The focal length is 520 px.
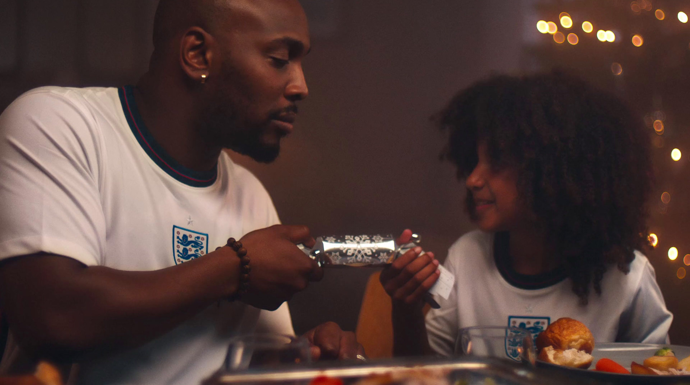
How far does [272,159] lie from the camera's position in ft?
3.52

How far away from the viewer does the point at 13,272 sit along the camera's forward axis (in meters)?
0.71

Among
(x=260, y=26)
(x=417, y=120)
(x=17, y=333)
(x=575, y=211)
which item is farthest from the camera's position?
(x=417, y=120)

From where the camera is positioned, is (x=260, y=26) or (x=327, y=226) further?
(x=327, y=226)

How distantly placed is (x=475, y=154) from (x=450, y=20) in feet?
1.22

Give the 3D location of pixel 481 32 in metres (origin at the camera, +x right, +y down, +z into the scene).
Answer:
(0.37, -0.43, 1.41)

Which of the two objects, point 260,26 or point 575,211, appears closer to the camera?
point 260,26

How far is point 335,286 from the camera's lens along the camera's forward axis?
4.31 ft

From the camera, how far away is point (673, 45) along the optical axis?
1.51 meters

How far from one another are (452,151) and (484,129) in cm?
17

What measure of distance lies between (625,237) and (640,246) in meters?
0.07

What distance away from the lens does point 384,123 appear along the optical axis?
4.42 ft

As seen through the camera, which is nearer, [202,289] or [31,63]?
[202,289]

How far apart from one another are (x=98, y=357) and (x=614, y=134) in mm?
1101

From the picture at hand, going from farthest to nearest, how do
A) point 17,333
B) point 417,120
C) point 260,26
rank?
point 417,120
point 260,26
point 17,333

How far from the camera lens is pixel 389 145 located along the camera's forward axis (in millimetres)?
1350

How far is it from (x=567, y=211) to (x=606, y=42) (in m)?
0.64

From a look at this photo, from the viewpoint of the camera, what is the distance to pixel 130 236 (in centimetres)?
91

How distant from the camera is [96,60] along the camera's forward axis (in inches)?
47.1

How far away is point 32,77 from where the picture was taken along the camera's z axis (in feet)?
3.79

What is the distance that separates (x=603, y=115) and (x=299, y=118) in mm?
705

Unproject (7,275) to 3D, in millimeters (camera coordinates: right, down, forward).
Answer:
(-457, 112, 706)

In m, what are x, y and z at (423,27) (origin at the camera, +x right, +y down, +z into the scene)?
(0.20, -0.43, 1.37)
